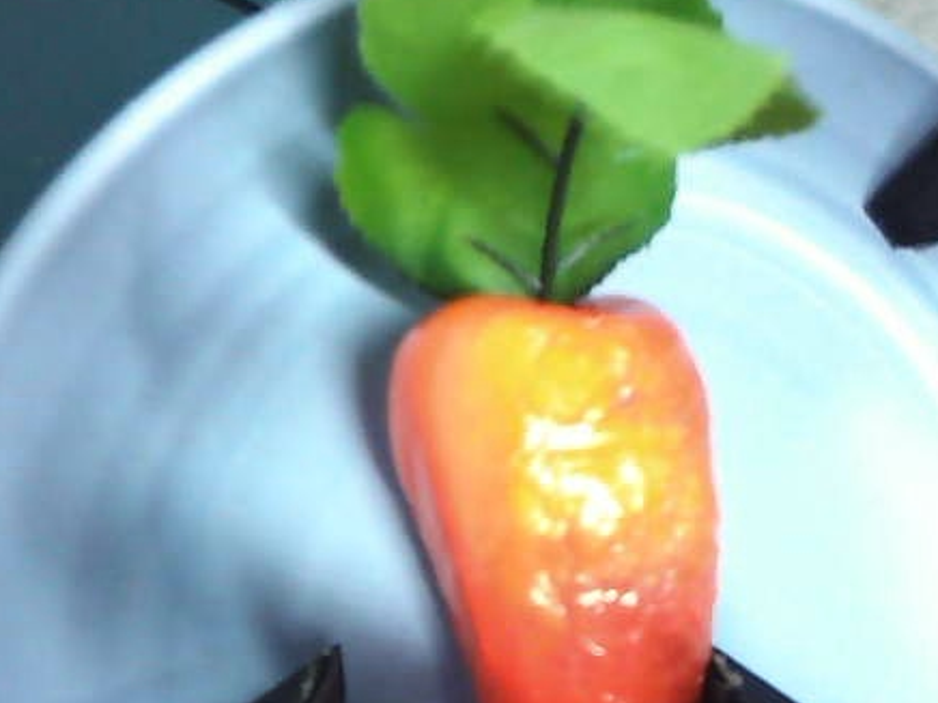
**Where is the carrot at pixel (569, 551) vertically relative to where my hand is pointing, in the wrist camera image? Round it.**
up 2 centimetres

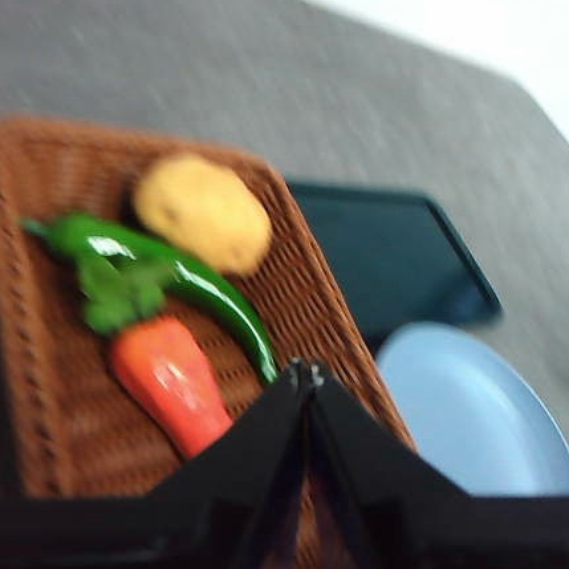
**Where is the carrot at pixel (170, 382) vertically relative to where my hand is pointing, in the wrist camera image? Round it.**
down 9 centimetres

